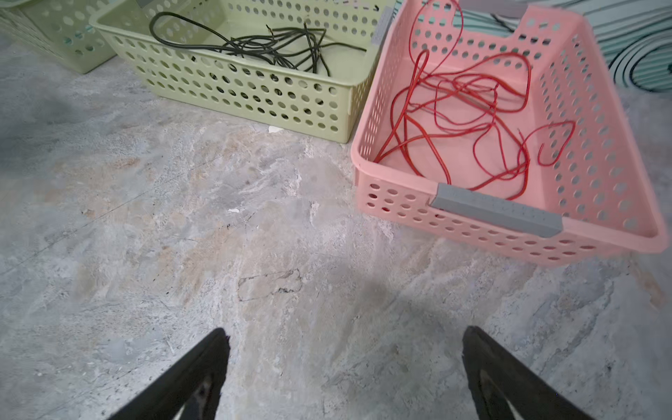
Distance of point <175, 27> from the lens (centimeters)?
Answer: roughly 32.8 cm
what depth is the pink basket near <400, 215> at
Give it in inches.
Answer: roughly 9.0 in
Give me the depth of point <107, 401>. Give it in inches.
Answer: roughly 6.6 in
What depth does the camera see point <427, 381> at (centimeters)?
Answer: roughly 18.5 cm
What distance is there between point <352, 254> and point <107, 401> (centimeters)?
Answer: roughly 20.7 cm
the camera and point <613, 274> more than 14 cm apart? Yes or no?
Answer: yes
